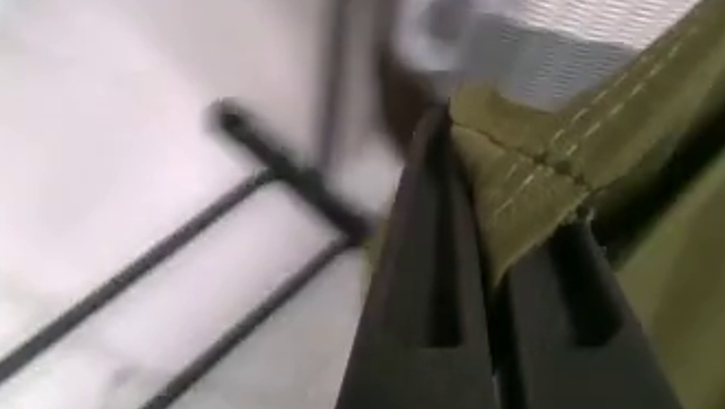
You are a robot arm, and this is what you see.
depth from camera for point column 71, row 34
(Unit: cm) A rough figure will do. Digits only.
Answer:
107
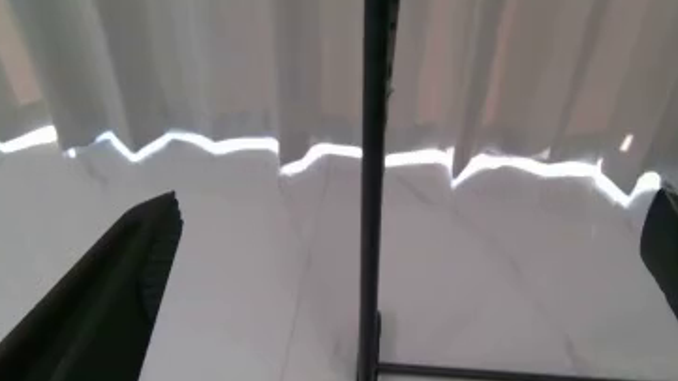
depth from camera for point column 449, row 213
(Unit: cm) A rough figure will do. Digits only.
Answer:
139
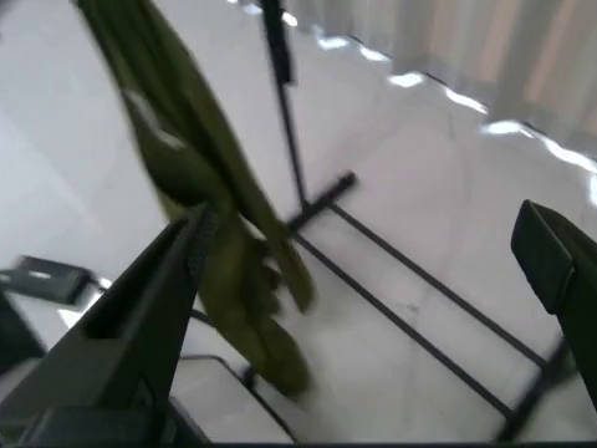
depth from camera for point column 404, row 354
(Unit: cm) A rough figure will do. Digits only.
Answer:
92
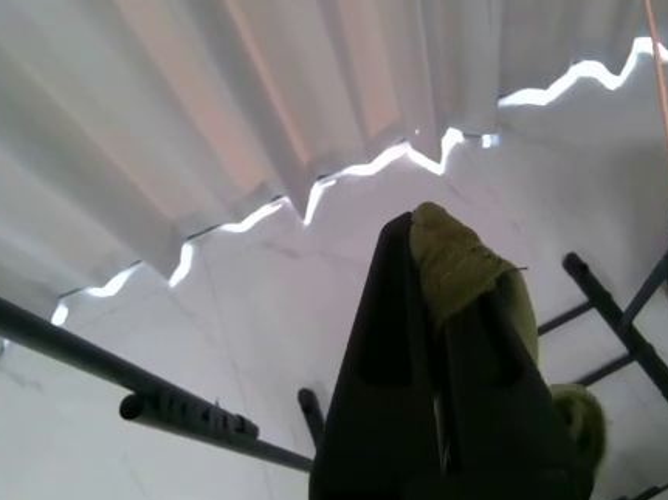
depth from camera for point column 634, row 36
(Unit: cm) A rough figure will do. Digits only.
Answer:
133
